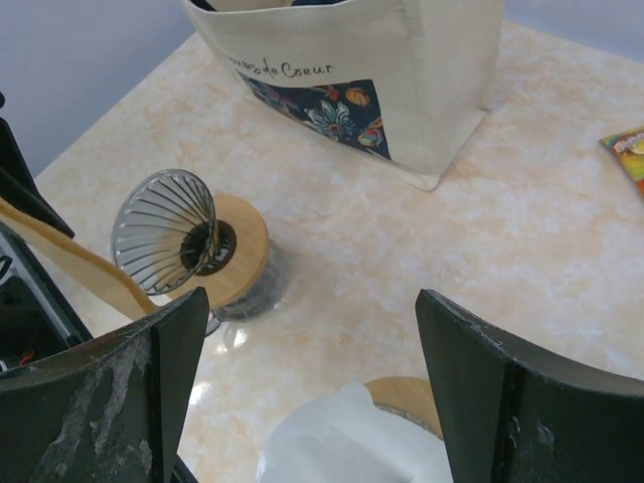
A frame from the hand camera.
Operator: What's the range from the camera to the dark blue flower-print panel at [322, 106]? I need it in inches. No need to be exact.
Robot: 17 in
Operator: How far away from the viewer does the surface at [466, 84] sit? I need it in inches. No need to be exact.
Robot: 17 in
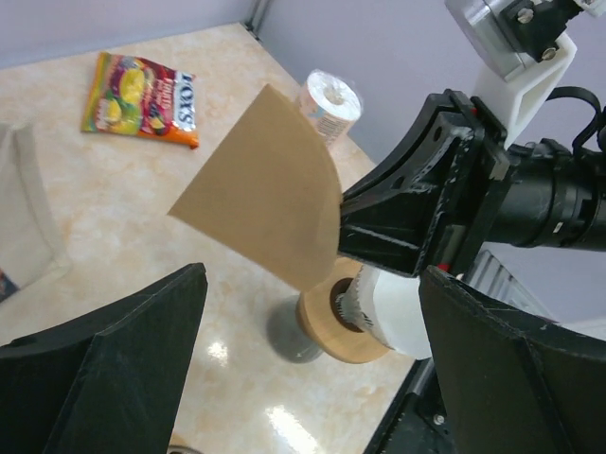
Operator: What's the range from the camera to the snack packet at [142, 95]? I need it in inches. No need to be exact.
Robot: 21 in
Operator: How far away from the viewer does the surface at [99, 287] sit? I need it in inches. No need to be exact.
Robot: 17 in
